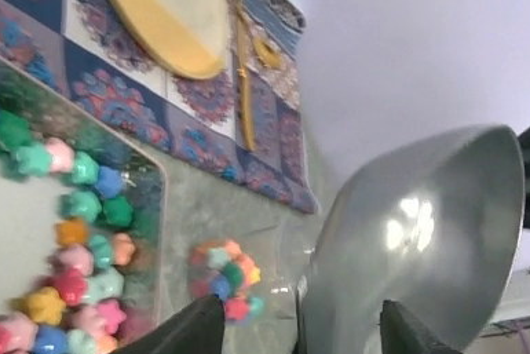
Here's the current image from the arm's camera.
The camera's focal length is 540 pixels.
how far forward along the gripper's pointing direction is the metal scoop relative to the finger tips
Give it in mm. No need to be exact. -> 47 millimetres
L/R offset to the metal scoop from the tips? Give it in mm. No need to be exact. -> 41 millimetres right
